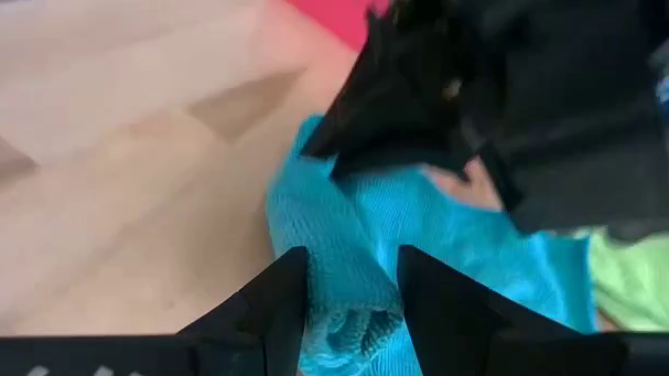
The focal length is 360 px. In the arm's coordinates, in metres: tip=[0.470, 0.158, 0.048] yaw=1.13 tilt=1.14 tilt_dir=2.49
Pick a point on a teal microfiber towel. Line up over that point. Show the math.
Teal microfiber towel: at (358, 362)
Going straight down, the gripper lands at: (357, 260)
Offset right in the picture ≈ 0.011 m
Offset up in the picture ≈ -0.023 m
Picture right, in the arm's axes = (cos(yaw), sin(yaw)) = (cos(1.13), sin(1.13)) = (0.427, 0.904)
Picture up, in the arm's axes = (-sin(yaw), cos(yaw)) = (-0.904, 0.427)
Move = offset right × picture right + offset up × picture up = 0.011 × (0.427, 0.904) + (-0.023) × (-0.904, 0.427) = (0.025, 0.000) m
Target = tip + move = (0.470, 0.158) + (0.025, 0.000) = (0.495, 0.158) m
Distance to move = √(0.025² + 0.000²) = 0.025 m
Lined up before the move (within 0.02 m)? 0.025 ≥ 0.02, so no
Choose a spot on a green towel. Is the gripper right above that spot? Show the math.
Green towel: at (628, 266)
Going straight down, the gripper lands at: (357, 260)
Offset right in the picture ≈ 0.269 m
Offset up in the picture ≈ 0.087 m
Picture right, in the arm's axes = (cos(yaw), sin(yaw)) = (cos(1.13), sin(1.13)) = (0.427, 0.904)
Picture up, in the arm's axes = (-sin(yaw), cos(yaw)) = (-0.904, 0.427)
Move = offset right × picture right + offset up × picture up = 0.269 × (0.427, 0.904) + 0.087 × (-0.904, 0.427) = (0.036, 0.280) m
Target = tip + move = (0.470, 0.158) + (0.036, 0.280) = (0.506, 0.438) m
Distance to move = √(0.036² + 0.280²) = 0.282 m
Lined up (within 0.02 m)? 0.282 ≥ 0.02, so no
